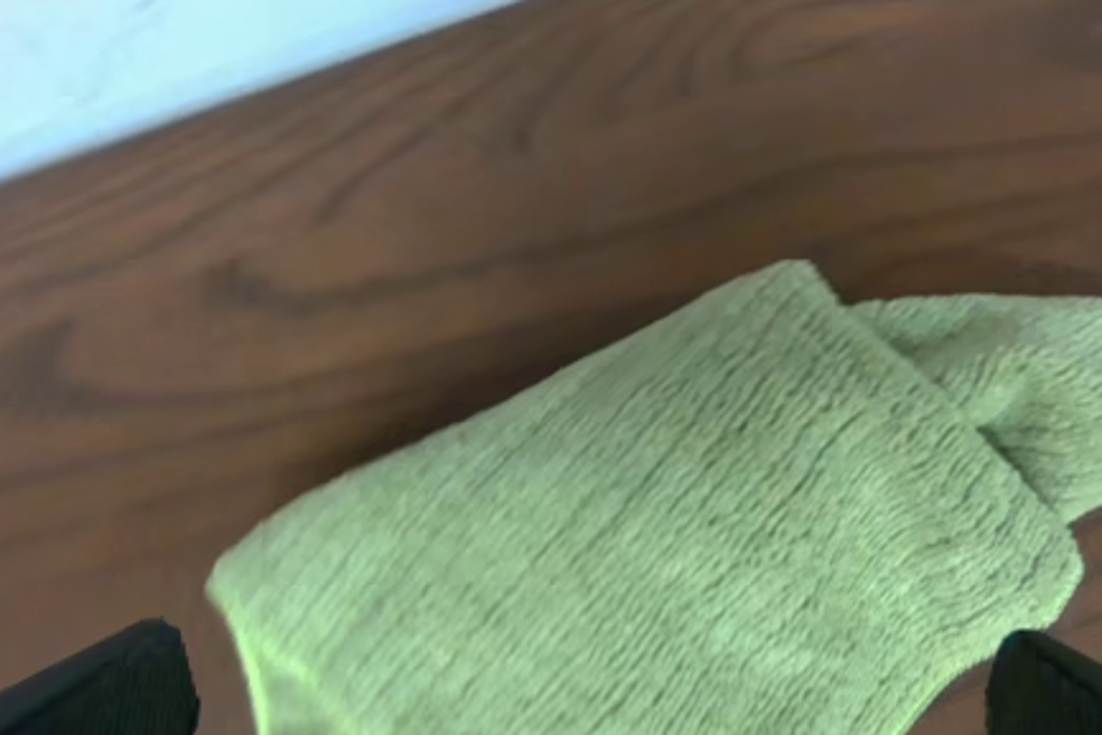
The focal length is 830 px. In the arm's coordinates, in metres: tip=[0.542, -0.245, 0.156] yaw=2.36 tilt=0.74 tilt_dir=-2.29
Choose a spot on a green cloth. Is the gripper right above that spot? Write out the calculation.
Green cloth: pixel (606, 624)
Spot straight below the gripper: (604, 672)
Offset right in the picture ~ 0.000 m
Offset up in the picture ~ 0.011 m
Picture right, in the arm's axes = (cos(yaw), sin(yaw)) = (cos(2.36), sin(2.36)) = (-0.710, 0.704)
Picture up, in the arm's axes = (-sin(yaw), cos(yaw)) = (-0.704, -0.710)
Move = offset right * picture right + offset up * picture up = 0.000 * (-0.710, 0.704) + 0.011 * (-0.704, -0.710) = (-0.008, -0.008) m
Target = tip + move = (0.542, -0.245) + (-0.008, -0.008) = (0.534, -0.253) m
Length of the move = sqrt((-0.008)**2 + (-0.008)**2) = 0.011 m
Lined up (within 0.02 m)? 0.011 < 0.02, so yes
